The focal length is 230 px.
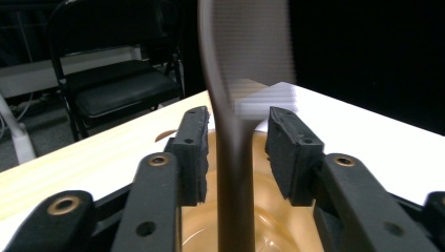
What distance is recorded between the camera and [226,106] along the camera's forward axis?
104mm

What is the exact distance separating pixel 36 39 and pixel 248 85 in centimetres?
164.4

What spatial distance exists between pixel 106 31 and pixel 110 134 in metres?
0.514

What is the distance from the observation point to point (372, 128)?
318 millimetres

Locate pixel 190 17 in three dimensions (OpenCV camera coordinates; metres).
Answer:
(-0.149, -0.522, 1.092)

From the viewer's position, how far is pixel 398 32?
76.2 centimetres

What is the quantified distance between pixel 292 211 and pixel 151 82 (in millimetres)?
877

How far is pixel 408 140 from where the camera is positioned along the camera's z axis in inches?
11.72

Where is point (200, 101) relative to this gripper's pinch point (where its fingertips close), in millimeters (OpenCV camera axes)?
(-49, -50, 293)

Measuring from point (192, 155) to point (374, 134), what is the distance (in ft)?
1.034

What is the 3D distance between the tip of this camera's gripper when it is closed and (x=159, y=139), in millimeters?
221

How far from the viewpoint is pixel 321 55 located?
98.6cm

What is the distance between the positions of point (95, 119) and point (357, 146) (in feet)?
2.496

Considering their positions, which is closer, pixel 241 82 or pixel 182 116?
pixel 241 82

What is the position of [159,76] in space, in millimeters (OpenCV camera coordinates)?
(-265, -214, 981)

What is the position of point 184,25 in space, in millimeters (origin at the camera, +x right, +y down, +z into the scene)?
(-142, -380, 862)

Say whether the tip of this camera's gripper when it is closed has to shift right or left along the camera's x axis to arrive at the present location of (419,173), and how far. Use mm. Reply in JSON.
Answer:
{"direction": "right", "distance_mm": 208}

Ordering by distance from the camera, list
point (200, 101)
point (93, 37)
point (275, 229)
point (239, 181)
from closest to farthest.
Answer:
1. point (239, 181)
2. point (275, 229)
3. point (200, 101)
4. point (93, 37)

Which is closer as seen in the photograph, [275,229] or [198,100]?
[275,229]

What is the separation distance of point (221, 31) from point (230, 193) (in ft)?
0.247

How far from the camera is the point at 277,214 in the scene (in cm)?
16.2

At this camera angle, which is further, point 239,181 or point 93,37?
point 93,37

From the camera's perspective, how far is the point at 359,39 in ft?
2.804

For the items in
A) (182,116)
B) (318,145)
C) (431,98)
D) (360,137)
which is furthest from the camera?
(431,98)

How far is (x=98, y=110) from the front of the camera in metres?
0.764

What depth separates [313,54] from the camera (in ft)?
3.320

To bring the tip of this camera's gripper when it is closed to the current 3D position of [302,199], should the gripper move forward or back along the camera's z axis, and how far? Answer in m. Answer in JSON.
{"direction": "back", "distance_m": 0.030}
